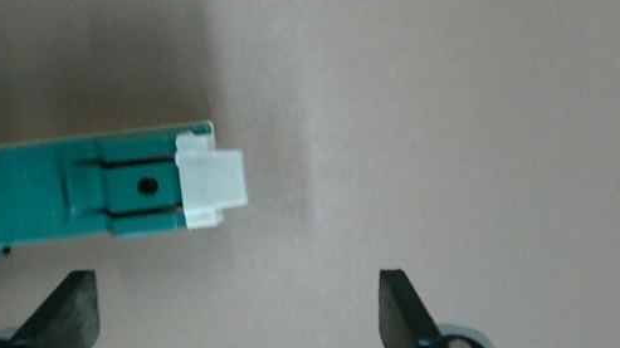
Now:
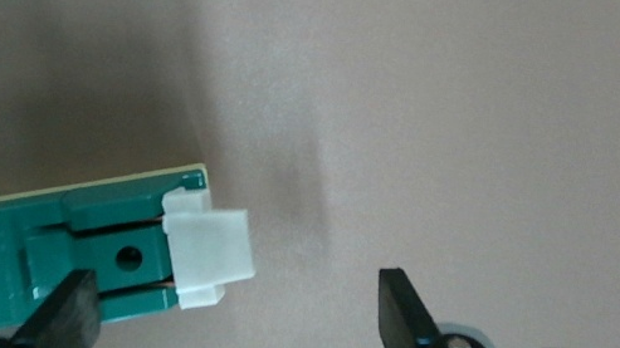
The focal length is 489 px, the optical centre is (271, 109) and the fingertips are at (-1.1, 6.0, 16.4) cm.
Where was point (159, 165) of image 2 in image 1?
[174, 119]
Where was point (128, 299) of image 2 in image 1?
[146, 219]
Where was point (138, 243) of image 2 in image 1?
[156, 174]
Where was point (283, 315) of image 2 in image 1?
[274, 252]
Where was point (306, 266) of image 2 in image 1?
[294, 212]
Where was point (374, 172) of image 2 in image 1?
[357, 137]
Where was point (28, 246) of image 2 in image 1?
[68, 176]
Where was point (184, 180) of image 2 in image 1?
[194, 129]
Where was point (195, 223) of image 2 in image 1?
[201, 158]
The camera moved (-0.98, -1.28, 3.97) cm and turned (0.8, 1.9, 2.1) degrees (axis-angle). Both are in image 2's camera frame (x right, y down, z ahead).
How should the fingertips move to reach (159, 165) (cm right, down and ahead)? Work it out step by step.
Match in image 1: (174, 119)
Lens distortion: small
Corrected for the turn = (174, 119) rotated by (-0.8, -1.9, -2.1) degrees = (158, 130)
Parallax in y = 130 - 165 = -35 px
Pixels from centre = 130 - 109 = 21 px
Depth = (focal length * move down - pixels from centre * move ahead) / parallax = (489 * (-1.28) - 21 * 3.97) / (-35) = (-625.92 - 83.37) / (-35) = -709.29 / (-35) = 20.3 cm
Right of the camera = (x - centre x) * depth / focal length = (159 - 271) * 20.3 / 489 = -4.6 cm
Down from the camera = (y - centre y) * depth / focal length = (165 - 109) * 20.3 / 489 = 2.3 cm
Offset = (right, down, depth) - fingertips = (-4.6, 2.3, 20.3) - (-1.1, 6.0, 16.4) = (-3.5, -3.7, 3.9) cm
If I closed now, would that point be between the fingertips? no
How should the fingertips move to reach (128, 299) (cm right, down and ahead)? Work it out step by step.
Match in image 1: (146, 219)
Lens distortion: small
Corrected for the turn = (146, 219) rotated by (-0.8, -1.9, -2.1) degrees = (132, 232)
Parallax in y = 232 - 299 = -67 px
Pixels from centre = 232 - 109 = 123 px
Depth = (focal length * move down - pixels from centre * move ahead) / parallax = (489 * (-1.28) - 123 * 3.97) / (-67) = (-625.92 - 488.31) / (-67) = -1114.23 / (-67) = 16.6 cm
Right of the camera = (x - centre x) * depth / focal length = (128 - 271) * 16.6 / 489 = -4.9 cm
Down from the camera = (y - centre y) * depth / focal length = (299 - 109) * 16.6 / 489 = 6.4 cm
Offset = (right, down, depth) - fingertips = (-4.9, 6.4, 16.6) - (-1.1, 6.0, 16.4) = (-3.8, 0.4, 0.2) cm
If I closed now, would that point be between the fingertips? maybe
